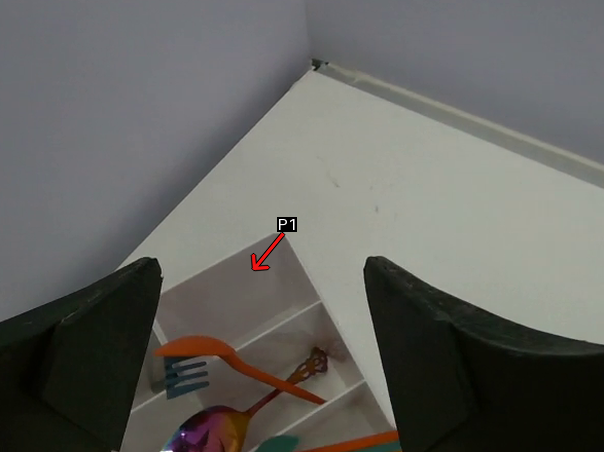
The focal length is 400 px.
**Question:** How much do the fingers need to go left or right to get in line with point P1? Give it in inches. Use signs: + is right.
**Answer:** -0.4

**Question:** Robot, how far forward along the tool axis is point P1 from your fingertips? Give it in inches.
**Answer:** 2.6

